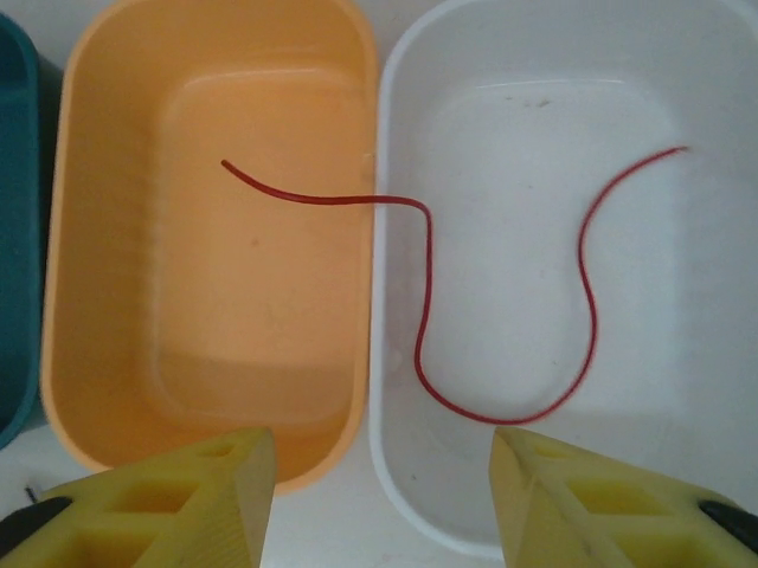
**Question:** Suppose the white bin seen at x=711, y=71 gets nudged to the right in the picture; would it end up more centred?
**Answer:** no

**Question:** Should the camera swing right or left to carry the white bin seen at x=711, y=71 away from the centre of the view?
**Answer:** left

